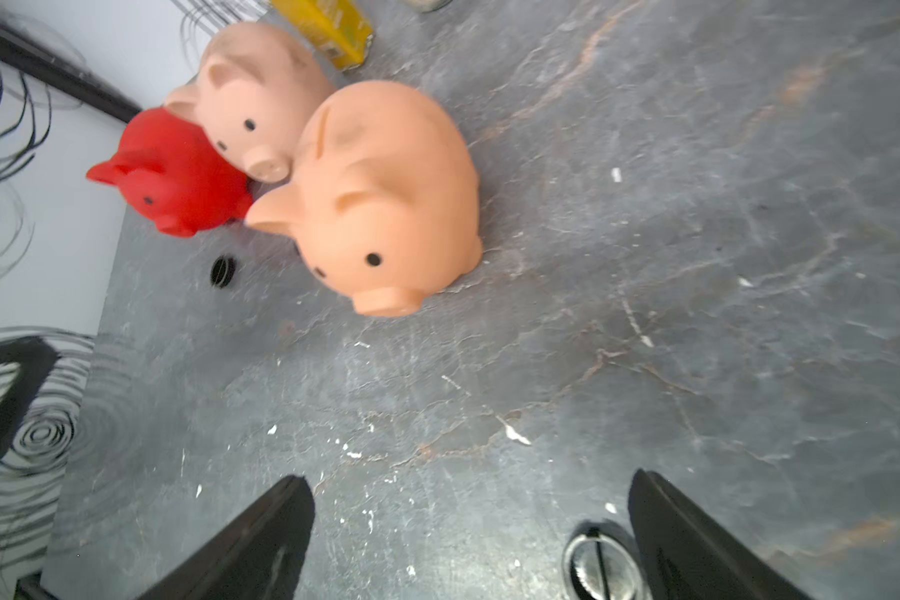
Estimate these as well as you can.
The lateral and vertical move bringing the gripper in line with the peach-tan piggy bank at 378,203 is 0.04 metres to the left and 0.06 metres up.
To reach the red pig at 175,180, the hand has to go left.
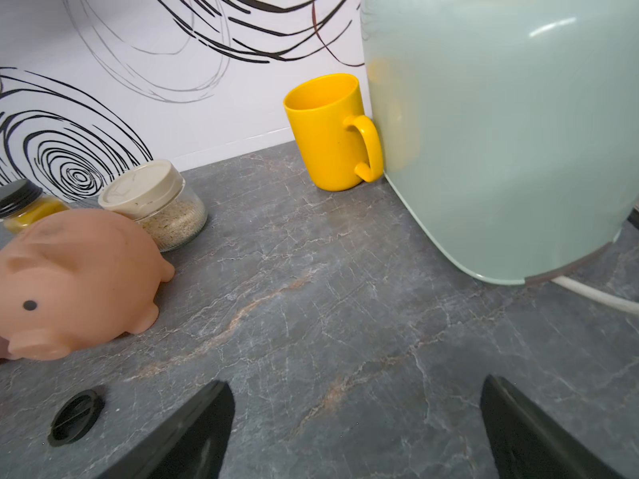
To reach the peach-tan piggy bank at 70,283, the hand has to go left.
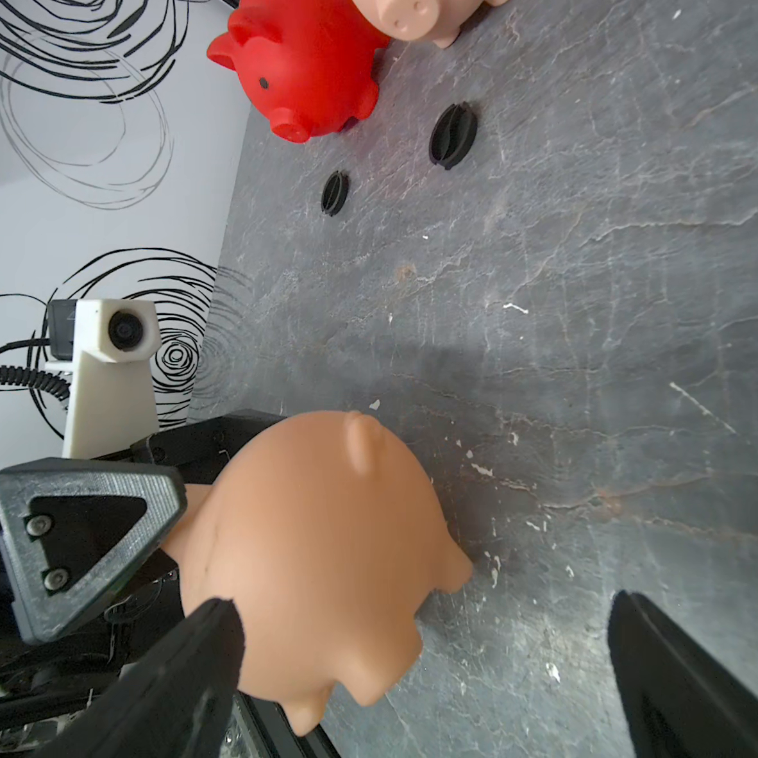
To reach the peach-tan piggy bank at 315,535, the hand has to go left.
